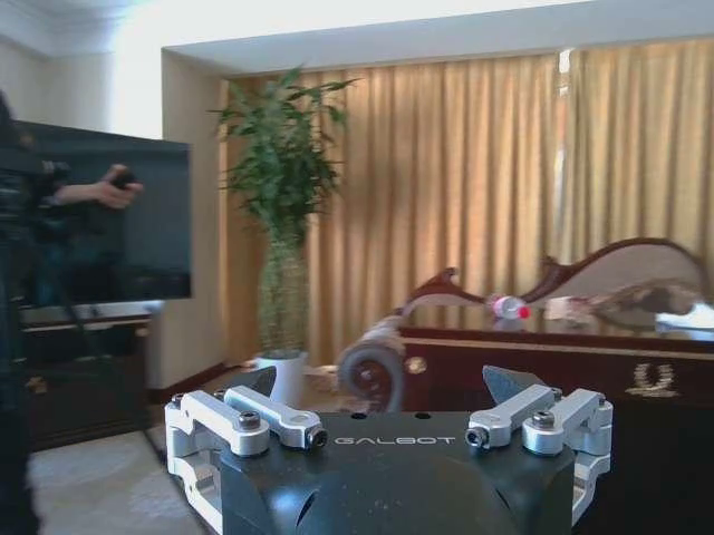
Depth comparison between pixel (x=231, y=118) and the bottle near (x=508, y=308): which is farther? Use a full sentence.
Measured from the camera, the farther of pixel (x=231, y=118) and the bottle near (x=508, y=308) is pixel (x=231, y=118).
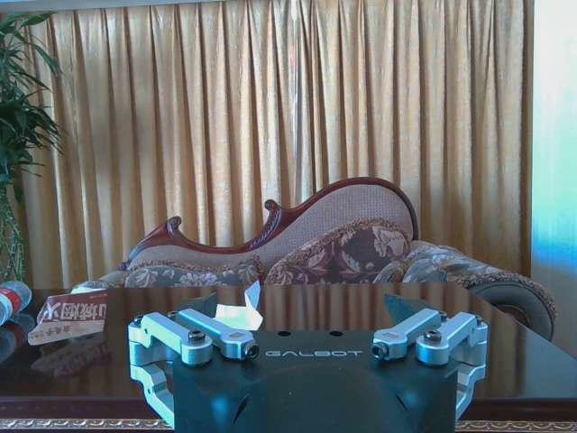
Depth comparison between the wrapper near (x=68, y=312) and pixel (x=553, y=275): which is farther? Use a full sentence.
Measured from the camera, the farther of the wrapper near (x=68, y=312) and pixel (x=553, y=275) is pixel (x=553, y=275).
